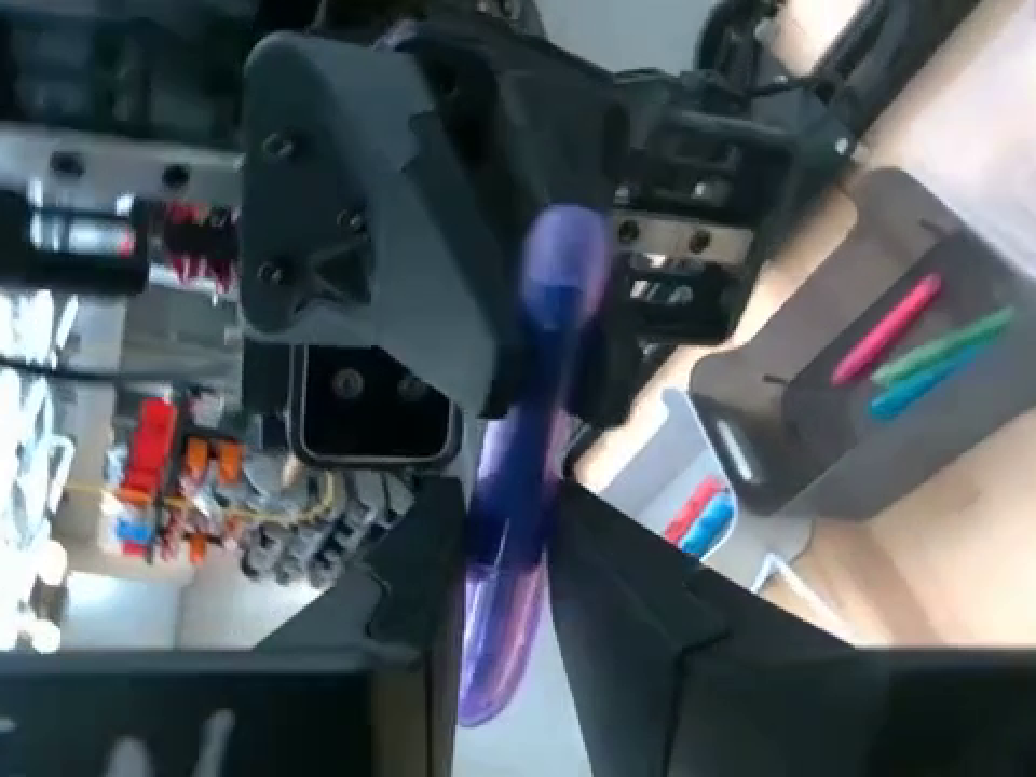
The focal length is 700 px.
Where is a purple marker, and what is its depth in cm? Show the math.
Pixel: (566, 257)
Edges: (482, 458), (558, 473)
Size in the image = sqrt((558 - 482)**2 + (473 - 458)**2) = 77 px
True size ~ 1.0 cm
Depth = focal length * true size / size in the image = 700 * 1.0 / 77 = 9.1 cm
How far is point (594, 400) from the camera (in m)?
0.09
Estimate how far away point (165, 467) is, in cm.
288.2
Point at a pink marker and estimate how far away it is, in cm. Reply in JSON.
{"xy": [898, 320], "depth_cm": 45.2}
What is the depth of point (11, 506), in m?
3.56
